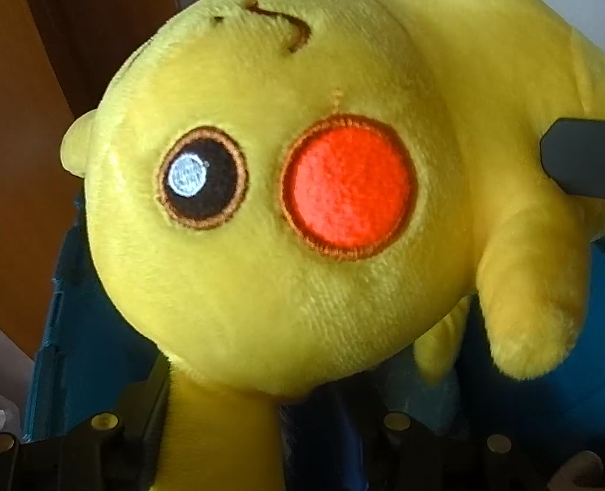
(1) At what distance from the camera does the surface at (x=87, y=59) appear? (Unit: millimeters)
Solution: 268 mm
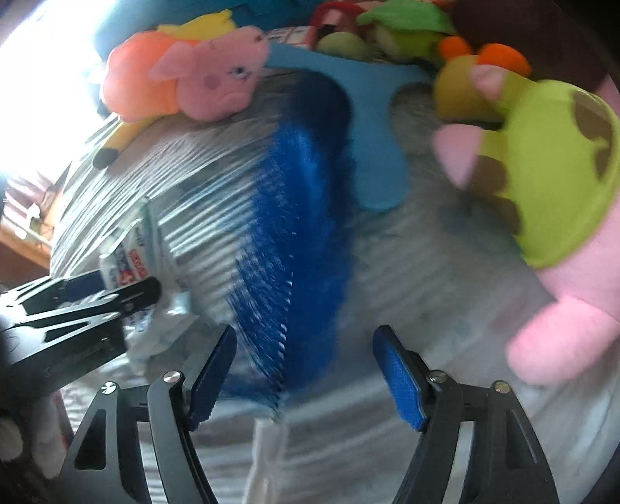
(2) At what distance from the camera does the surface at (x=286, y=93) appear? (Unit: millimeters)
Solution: 215 mm
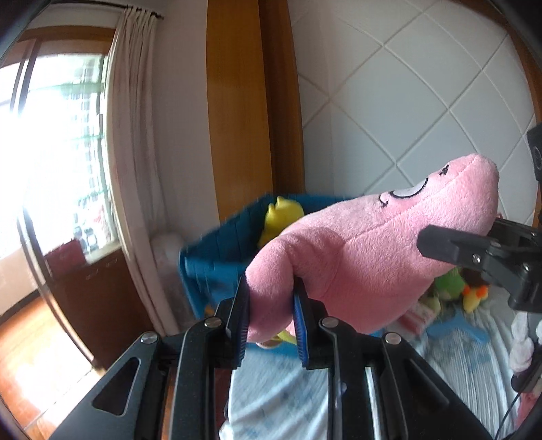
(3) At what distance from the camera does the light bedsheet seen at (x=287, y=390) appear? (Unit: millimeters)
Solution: 361 mm
